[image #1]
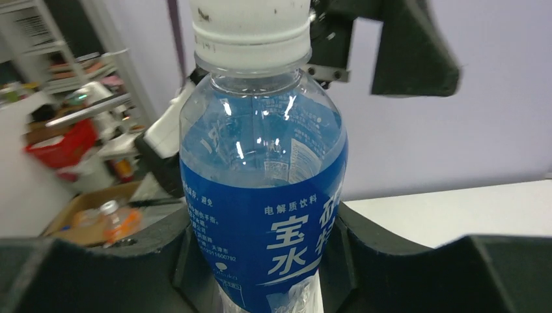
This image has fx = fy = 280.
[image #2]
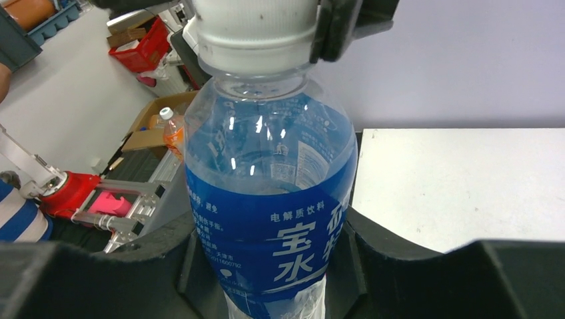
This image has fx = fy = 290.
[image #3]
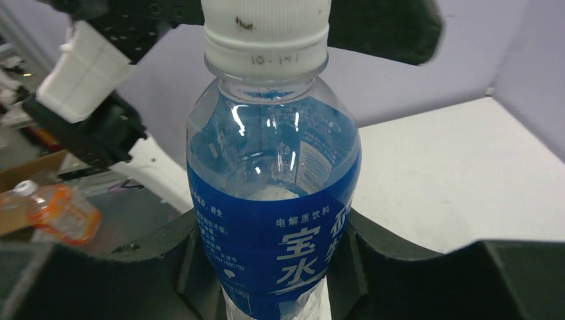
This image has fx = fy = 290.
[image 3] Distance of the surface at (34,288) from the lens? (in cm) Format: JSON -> {"value_cm": 3.2}
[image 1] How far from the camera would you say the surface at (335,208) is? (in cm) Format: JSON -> {"value_cm": 9.2}
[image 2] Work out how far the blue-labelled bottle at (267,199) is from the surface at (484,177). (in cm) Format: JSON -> {"value_cm": 68.7}
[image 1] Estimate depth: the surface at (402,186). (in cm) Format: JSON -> {"value_cm": 82.5}
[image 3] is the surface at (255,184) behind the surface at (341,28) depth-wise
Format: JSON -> {"value": false}
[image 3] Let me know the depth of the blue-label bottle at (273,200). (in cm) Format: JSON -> {"value_cm": 7.5}
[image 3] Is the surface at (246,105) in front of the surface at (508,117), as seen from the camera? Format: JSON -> {"value": true}
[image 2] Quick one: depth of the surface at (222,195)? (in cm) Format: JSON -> {"value_cm": 7.7}
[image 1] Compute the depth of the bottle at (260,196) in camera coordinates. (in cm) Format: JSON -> {"value_cm": 7.5}
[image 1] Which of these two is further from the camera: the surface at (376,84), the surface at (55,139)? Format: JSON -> {"value": "surface at (55,139)"}
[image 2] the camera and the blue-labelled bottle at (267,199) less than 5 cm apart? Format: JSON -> {"value": false}
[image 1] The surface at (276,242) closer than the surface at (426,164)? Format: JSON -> {"value": true}
